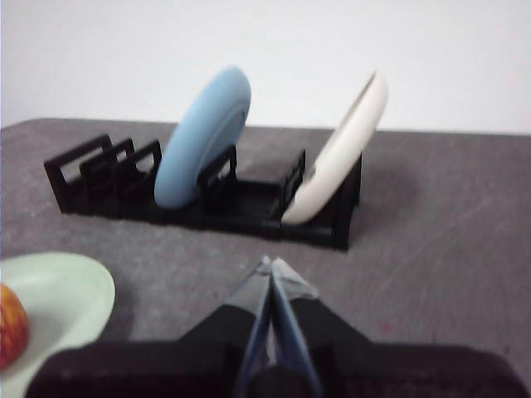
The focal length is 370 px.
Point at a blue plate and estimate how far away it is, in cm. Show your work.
Position in the image: (212, 123)
Endpoints: (156, 202), (247, 78)
Size in the image = √((247 − 156)² + (202 − 78)²) = 154 px
True size ≈ 17.8 cm
Distance = focal length × true size ÷ size in the image = 370 × 17.8 ÷ 154 = 42.8 cm
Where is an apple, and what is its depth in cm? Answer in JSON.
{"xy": [13, 319], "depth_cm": 28.8}
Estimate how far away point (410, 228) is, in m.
0.448
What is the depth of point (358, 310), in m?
0.338
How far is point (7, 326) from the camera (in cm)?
28.1
